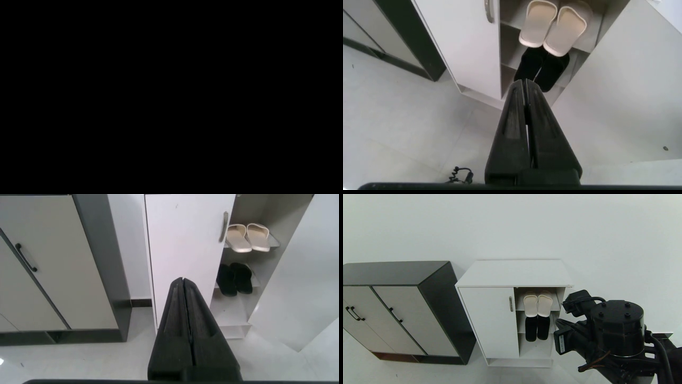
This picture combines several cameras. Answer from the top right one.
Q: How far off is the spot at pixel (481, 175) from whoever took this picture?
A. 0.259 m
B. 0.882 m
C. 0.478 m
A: B
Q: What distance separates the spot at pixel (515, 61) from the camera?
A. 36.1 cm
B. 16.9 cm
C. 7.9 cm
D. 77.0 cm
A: D
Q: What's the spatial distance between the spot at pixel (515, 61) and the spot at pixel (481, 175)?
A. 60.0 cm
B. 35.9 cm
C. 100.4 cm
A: A
